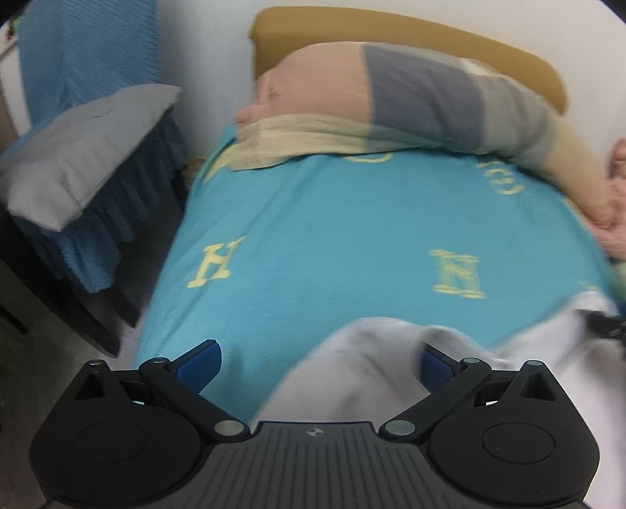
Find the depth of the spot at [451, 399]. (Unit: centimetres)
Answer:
7.0 centimetres
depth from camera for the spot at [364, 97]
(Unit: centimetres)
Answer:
24.9 centimetres
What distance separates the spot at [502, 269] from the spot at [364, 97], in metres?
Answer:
0.204 metres
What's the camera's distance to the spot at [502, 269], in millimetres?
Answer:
190 millimetres
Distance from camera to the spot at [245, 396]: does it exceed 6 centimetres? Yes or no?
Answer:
yes
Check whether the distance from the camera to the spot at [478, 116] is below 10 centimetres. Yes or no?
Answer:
no
